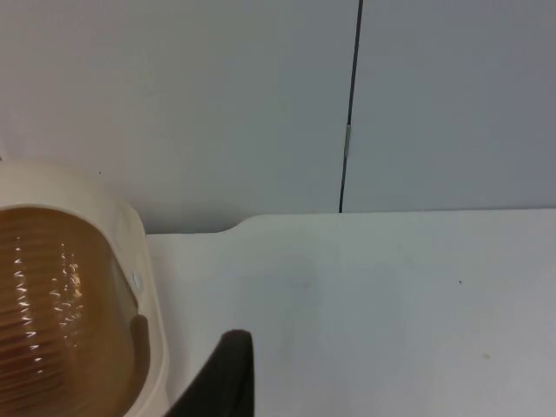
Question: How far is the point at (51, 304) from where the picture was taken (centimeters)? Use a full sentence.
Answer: In camera coordinates, the point at (51, 304) has a depth of 37.0 cm.

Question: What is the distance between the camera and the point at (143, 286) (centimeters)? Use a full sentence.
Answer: The depth of the point at (143, 286) is 44.0 cm.

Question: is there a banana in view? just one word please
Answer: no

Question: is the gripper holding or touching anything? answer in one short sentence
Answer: it doesn't look like it's holding anything that can be seen here.

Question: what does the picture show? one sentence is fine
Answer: a plain pale surface with grey panels behind it, a rounded white object with a brown, shiny inside on the left, and a dark shape at the bottom edge.

